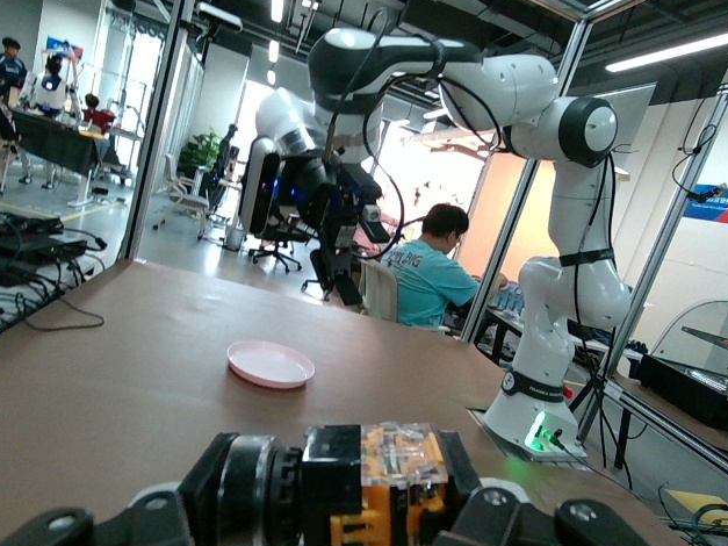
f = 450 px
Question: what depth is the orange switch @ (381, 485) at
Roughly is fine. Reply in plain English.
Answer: The orange switch @ (381, 485) is at a depth of 12 cm.

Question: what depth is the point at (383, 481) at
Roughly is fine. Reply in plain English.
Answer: The point at (383, 481) is at a depth of 12 cm.

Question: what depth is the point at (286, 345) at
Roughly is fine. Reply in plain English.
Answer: The point at (286, 345) is at a depth of 112 cm.

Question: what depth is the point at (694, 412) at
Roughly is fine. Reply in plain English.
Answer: The point at (694, 412) is at a depth of 176 cm.

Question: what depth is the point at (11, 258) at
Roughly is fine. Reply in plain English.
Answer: The point at (11, 258) is at a depth of 100 cm.

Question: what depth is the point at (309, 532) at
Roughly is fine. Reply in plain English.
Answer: The point at (309, 532) is at a depth of 12 cm.

